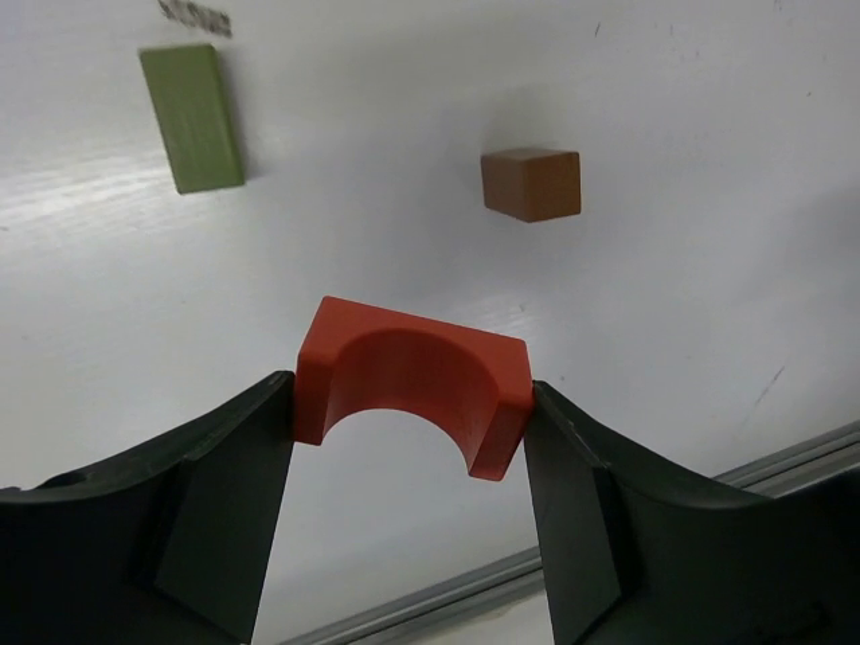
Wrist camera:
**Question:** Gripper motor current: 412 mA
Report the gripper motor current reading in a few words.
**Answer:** 412 mA

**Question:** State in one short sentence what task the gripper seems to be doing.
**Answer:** The gripper seems to be picking up or placing a toy block.

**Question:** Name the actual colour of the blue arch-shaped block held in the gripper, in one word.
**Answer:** Red

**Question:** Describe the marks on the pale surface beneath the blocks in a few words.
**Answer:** Small dark scuffs and scratches

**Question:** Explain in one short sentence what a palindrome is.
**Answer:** A palindrome is a word or phrase that reads the same forwards and backwards.

**Question:** Which is further into the scene, the red arch block at (410,383) or the olive green flat block at (191,117)?
**Answer:** the olive green flat block

**Question:** Planning a pinch grasp: is the olive green flat block at (191,117) narrower than the 1.8 cm finger gap? True or false?
**Answer:** false

**Question:** Based on this photo, what's the distance between the olive green flat block at (191,117) and the red arch block at (410,383)?
**Answer:** around 16.4 cm

